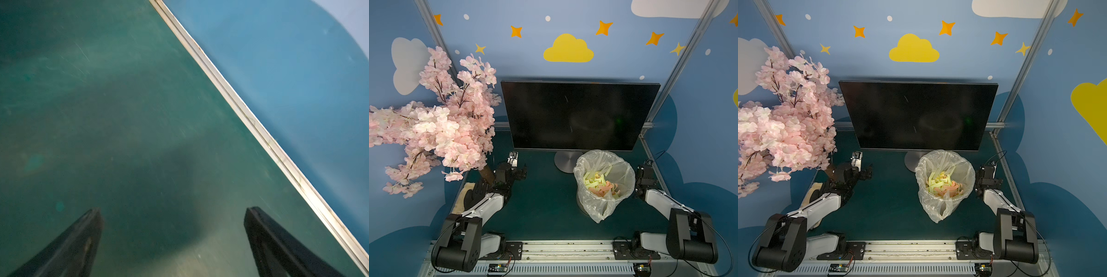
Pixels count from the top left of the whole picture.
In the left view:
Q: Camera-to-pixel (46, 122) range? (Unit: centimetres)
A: 17
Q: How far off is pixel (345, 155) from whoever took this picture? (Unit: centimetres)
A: 21
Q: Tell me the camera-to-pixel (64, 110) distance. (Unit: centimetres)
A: 18
